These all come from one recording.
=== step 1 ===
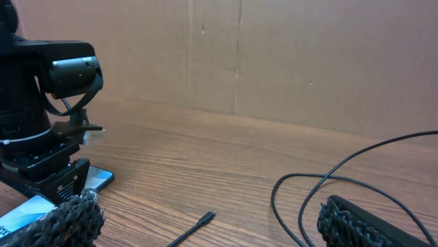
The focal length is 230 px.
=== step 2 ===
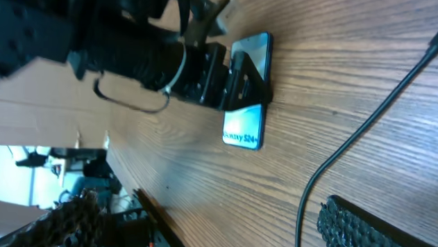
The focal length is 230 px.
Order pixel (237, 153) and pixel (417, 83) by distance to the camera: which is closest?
Pixel (417, 83).
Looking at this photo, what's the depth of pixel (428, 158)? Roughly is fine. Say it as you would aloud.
Seventeen centimetres.
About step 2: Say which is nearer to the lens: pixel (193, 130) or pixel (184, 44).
Pixel (184, 44).
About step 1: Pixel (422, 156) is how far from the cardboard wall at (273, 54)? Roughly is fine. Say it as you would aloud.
Forty centimetres.
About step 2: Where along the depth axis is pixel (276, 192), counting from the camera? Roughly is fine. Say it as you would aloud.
Twenty-eight centimetres.
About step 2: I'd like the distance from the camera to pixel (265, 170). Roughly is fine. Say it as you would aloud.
Twenty-nine centimetres.
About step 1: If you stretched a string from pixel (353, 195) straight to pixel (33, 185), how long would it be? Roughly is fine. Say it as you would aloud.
Forty-five centimetres.
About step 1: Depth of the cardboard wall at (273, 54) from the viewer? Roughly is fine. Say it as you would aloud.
Fifty-seven centimetres.
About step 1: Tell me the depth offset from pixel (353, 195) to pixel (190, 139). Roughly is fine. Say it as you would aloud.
Fifteen centimetres.
